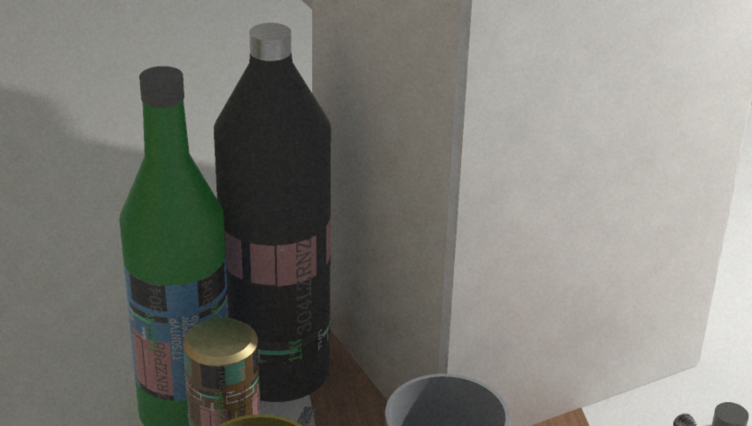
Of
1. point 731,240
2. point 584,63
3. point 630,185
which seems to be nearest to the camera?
point 584,63

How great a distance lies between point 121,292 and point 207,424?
28.8cm

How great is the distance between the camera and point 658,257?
1.036 meters

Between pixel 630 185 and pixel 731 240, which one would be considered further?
pixel 731 240

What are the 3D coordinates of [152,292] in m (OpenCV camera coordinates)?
(-0.164, 0.058, 0.967)

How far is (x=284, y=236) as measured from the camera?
994 millimetres

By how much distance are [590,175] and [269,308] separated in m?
0.270

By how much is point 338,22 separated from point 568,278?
259mm

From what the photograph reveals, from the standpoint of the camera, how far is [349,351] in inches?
44.66

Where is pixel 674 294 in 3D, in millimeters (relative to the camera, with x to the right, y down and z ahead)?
(241, 66, 1069)

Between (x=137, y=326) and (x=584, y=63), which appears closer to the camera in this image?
(x=584, y=63)

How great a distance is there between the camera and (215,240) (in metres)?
0.966

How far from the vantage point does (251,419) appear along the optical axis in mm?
921

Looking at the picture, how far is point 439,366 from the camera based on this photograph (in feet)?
3.220

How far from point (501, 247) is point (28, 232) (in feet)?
1.783

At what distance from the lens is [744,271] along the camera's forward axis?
4.116 ft

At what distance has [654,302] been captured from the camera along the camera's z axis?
3.481 feet

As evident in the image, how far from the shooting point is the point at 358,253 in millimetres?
1065

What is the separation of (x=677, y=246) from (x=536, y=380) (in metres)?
0.152

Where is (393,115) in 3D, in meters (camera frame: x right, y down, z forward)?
(0.012, -0.070, 0.948)

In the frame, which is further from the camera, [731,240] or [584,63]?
[731,240]

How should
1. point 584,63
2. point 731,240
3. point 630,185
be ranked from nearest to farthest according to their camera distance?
point 584,63 < point 630,185 < point 731,240

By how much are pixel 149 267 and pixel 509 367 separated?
284mm
